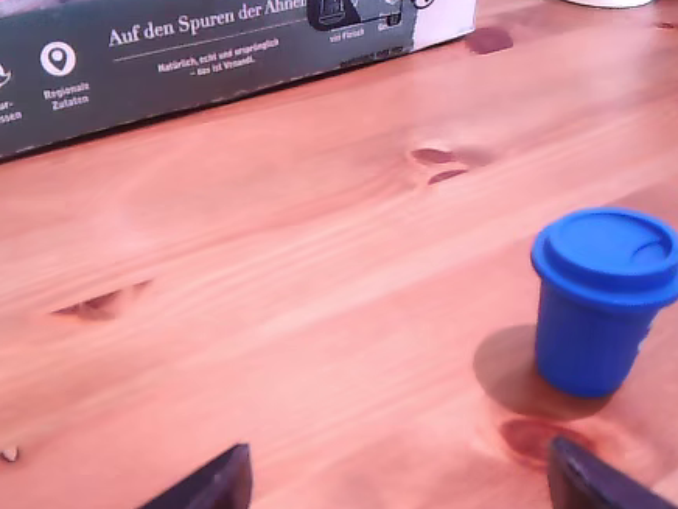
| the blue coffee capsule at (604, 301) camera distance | 15.4 cm |
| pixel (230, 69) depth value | 31.3 cm |
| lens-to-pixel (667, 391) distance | 18.2 cm |
